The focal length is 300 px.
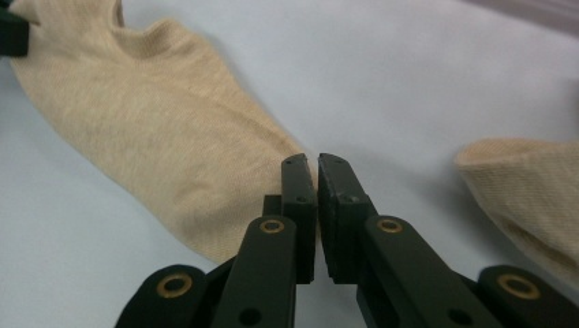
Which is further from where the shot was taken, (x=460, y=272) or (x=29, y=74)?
(x=29, y=74)

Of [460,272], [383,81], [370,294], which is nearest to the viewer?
[370,294]

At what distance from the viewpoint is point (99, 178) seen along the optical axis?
0.467 feet

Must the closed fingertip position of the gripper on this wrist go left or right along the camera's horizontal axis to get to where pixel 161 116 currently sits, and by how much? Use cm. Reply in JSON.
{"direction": "left", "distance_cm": 5.8}

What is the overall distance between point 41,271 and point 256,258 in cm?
13.3

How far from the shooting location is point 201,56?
0.130 metres

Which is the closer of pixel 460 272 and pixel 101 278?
pixel 460 272

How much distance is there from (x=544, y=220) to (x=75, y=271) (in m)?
0.175

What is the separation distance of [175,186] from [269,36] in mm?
86

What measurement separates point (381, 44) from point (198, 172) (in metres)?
0.097

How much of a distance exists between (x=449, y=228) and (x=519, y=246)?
21mm

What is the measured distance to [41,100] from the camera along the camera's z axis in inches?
5.13

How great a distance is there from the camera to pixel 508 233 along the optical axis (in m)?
0.092

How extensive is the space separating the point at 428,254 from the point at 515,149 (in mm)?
68

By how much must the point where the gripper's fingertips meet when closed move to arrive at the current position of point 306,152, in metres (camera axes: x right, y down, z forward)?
(-0.001, -0.013, 0.012)

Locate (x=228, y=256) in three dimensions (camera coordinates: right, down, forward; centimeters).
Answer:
(-2.0, 3.0, 9.9)

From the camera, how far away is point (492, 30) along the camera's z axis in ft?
0.408

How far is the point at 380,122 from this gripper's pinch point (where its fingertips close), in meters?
0.041

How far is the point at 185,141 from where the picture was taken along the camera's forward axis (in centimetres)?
10.9

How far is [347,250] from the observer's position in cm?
7.7

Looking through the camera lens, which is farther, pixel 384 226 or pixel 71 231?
pixel 71 231

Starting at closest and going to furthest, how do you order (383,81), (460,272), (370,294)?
1. (370,294)
2. (460,272)
3. (383,81)

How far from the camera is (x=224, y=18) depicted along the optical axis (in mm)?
153

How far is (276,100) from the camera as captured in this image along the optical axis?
13.5 cm

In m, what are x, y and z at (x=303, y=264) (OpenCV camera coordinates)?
(0.004, 0.026, 0.077)

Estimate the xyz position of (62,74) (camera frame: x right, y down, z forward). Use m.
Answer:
(-0.100, -0.040, 0.130)

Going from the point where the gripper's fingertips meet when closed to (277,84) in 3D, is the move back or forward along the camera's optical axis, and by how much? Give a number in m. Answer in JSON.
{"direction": "forward", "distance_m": 0.025}
